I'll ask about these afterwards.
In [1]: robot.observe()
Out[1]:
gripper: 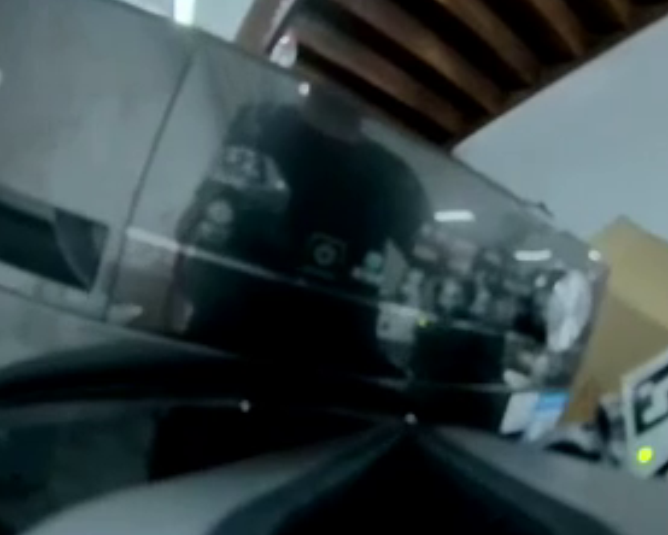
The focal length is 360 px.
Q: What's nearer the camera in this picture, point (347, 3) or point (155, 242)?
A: point (155, 242)
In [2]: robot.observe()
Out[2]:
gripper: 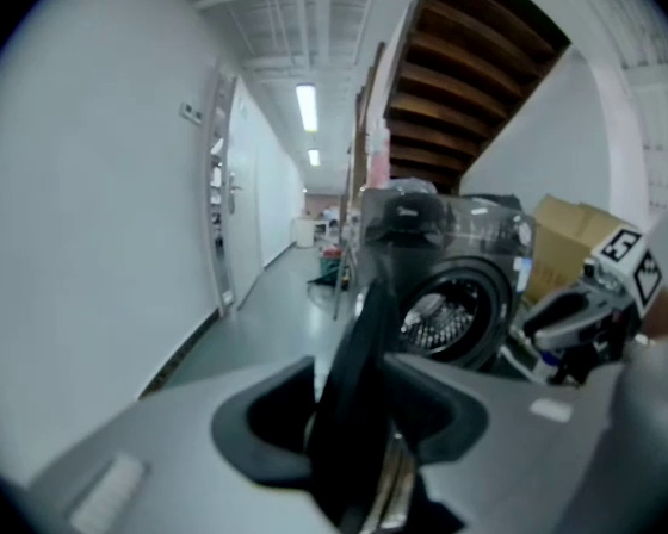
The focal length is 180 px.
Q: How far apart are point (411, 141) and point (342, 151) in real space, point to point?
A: ~2.76 meters
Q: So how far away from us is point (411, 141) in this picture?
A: ~1.50 meters
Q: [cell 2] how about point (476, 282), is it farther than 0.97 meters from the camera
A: no
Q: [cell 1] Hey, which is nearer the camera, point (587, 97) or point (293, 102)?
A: point (293, 102)
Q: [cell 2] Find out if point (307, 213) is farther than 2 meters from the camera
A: yes
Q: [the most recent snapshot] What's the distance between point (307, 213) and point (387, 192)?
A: ~4.19 meters
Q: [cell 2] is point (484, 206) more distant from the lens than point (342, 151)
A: no
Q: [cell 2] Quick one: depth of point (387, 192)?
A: ~0.38 meters
